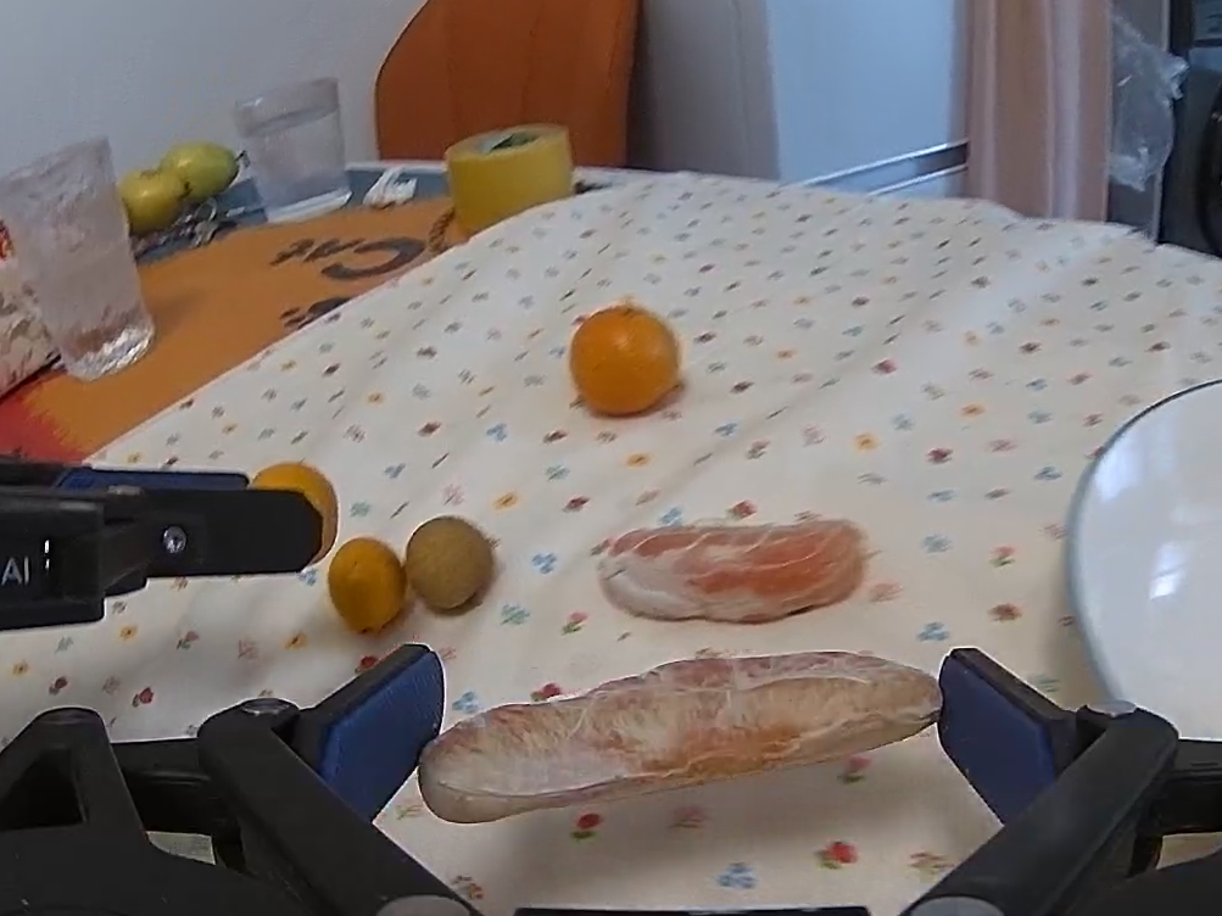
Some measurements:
<question>To touch the yellow tape roll, would the camera have to travel farther than the yellow-green fruit located at (x=446, y=562) is from it?</question>
<answer>yes</answer>
<question>Sweeping a sheet leftward across the whole view, which ends up covered first: the peeled pomelo segment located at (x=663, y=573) or the yellow-green fruit located at (x=446, y=562)?</question>
<answer>the peeled pomelo segment</answer>
<question>Would a gripper moving from the peeled pomelo segment to the yellow-green fruit located at (x=446, y=562) need to go leftward in the frame?</question>
<answer>yes</answer>
